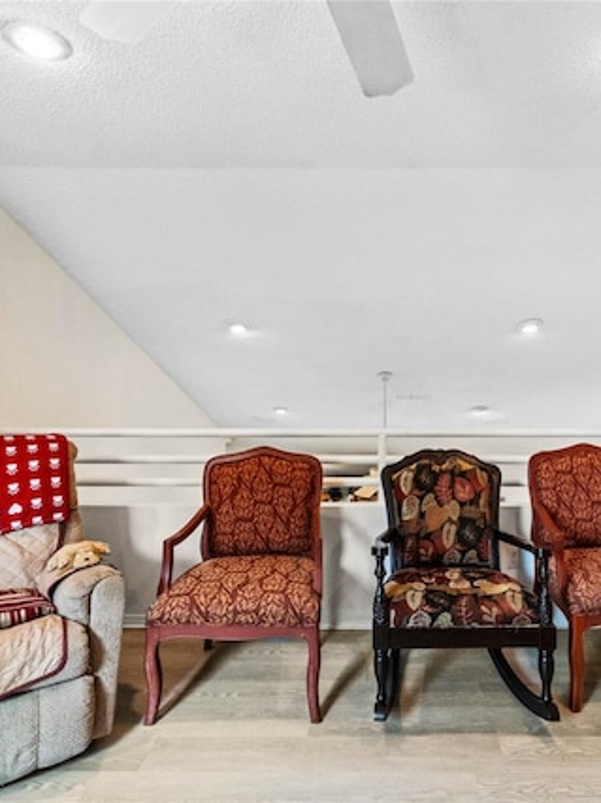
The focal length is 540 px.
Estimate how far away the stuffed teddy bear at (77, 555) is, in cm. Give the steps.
Edges: (45, 565), (110, 550)
Actual size ≈ 25.3 cm
Size in the image = √((110 - 45)² + (565 - 550)²) = 67 px
Depth = focal length × actual size / size in the image = 540 × 25.3 / 67 = 203.9 cm
